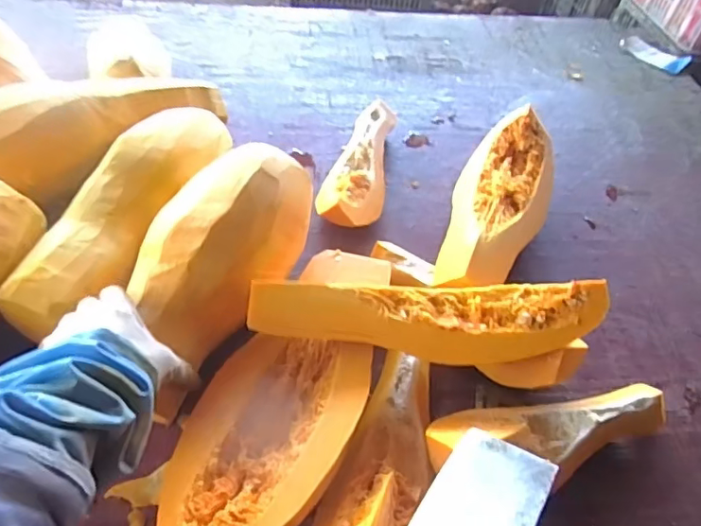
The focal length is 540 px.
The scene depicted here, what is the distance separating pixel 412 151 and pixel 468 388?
415mm

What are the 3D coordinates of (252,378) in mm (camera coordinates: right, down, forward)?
(-96, 113, 532)

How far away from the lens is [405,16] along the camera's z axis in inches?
45.15

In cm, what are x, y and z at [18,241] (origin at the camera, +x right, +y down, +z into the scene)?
(-34.3, -2.2, 57.8)

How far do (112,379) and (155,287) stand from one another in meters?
0.143

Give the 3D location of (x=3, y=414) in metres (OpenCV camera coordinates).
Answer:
(-0.213, 0.093, 0.344)

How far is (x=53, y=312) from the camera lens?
53.0 centimetres

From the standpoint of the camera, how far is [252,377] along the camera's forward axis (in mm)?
532

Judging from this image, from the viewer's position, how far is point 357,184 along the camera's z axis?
0.735 metres

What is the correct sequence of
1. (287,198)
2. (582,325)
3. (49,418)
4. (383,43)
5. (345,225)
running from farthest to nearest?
(383,43)
(345,225)
(287,198)
(582,325)
(49,418)

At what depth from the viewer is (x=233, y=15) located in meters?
1.101

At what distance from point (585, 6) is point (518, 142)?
1073mm

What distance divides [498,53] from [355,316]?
0.767m

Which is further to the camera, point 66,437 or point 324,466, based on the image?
point 324,466

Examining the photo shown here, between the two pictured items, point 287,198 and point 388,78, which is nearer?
point 287,198

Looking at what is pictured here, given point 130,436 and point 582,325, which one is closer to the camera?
point 130,436

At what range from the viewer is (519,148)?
2.523 ft

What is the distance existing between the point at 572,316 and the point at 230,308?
344 millimetres

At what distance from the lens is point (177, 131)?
66.9 cm

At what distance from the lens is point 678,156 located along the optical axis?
871 mm

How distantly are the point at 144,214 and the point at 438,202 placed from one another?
400 mm

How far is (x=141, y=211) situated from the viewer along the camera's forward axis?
24.21 inches

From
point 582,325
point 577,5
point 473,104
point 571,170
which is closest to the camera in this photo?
point 582,325
